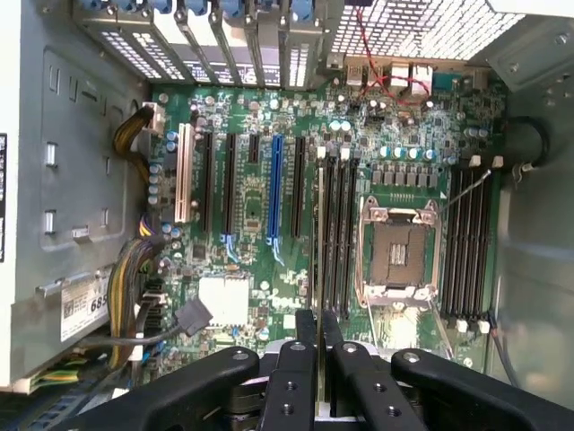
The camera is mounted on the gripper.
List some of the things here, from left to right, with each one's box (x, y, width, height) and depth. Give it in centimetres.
- black yellow cable bundle: [32, 357, 56, 32], 25.5 cm
- black yellow cable bundle: [108, 236, 57, 134], 23.9 cm
- black yellow cable bundle: [113, 106, 41, 78], 24.7 cm
- black yellow cable bundle: [139, 215, 17, 23], 28.3 cm
- black cable connector: [145, 234, 22, 20], 25.5 cm
- green motherboard: [148, 74, 358, 302], 31.9 cm
- black cable connector: [175, 296, 38, 41], 26.1 cm

